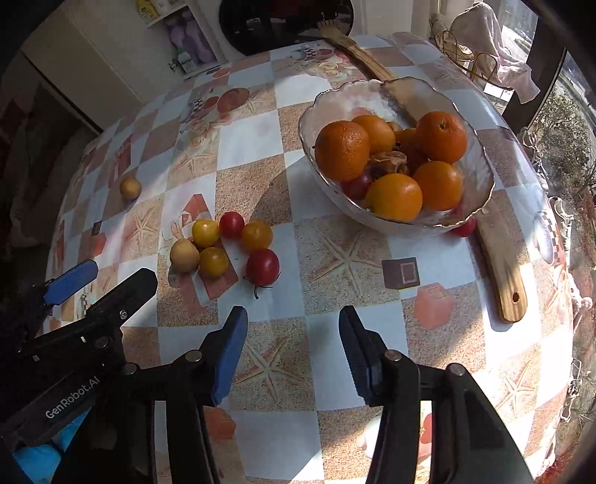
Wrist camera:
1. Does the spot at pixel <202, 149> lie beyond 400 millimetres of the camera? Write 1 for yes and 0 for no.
0
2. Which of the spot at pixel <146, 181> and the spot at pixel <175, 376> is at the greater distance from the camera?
The spot at pixel <146, 181>.
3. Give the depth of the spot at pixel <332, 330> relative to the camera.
Around 138 millimetres.
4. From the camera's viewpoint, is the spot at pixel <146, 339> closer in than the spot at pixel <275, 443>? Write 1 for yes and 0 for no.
0
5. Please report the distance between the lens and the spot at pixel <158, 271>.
Around 178 millimetres.
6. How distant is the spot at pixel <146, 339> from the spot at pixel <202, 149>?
Around 193 millimetres.
